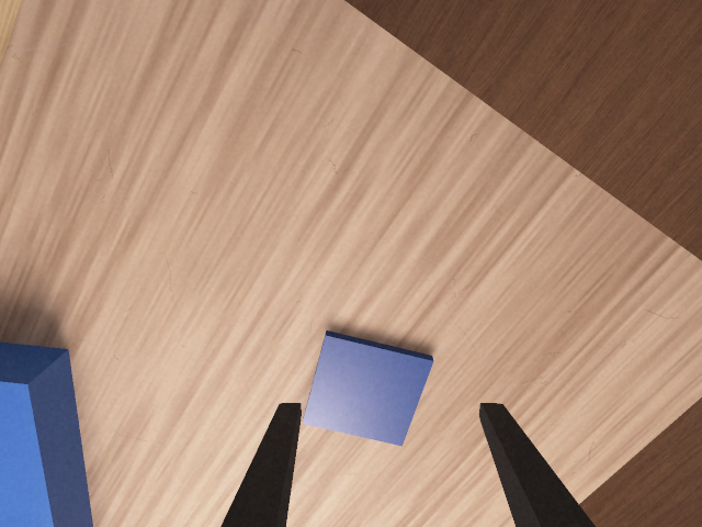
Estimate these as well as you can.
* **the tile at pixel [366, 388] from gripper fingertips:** 7.3 centimeters
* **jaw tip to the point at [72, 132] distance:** 15.7 centimeters
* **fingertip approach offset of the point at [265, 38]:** 6.7 centimeters
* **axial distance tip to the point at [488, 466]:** 6.5 centimeters
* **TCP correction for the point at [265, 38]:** Left by 4.3 centimeters and up by 10.7 centimeters
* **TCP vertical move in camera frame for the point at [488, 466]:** Down
